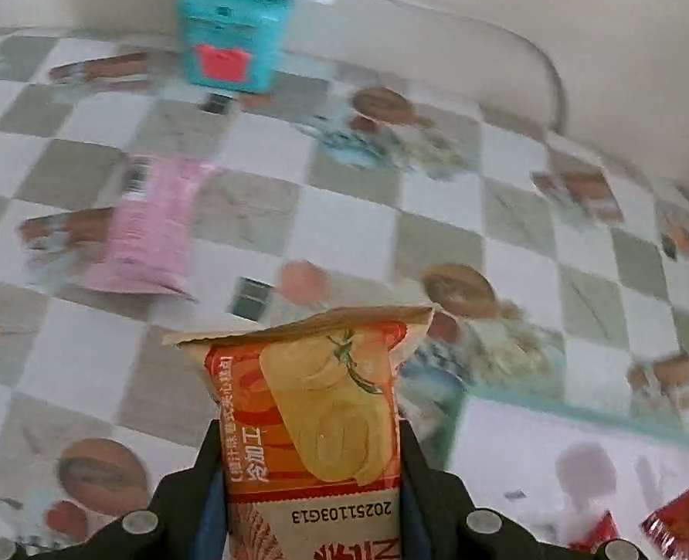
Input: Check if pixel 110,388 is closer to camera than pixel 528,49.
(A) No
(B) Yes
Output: B
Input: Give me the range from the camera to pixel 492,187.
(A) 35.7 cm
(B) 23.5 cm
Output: A
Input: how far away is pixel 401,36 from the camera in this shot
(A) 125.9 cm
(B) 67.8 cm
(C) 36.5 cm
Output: C
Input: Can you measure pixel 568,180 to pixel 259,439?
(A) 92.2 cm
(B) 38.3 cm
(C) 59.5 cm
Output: B
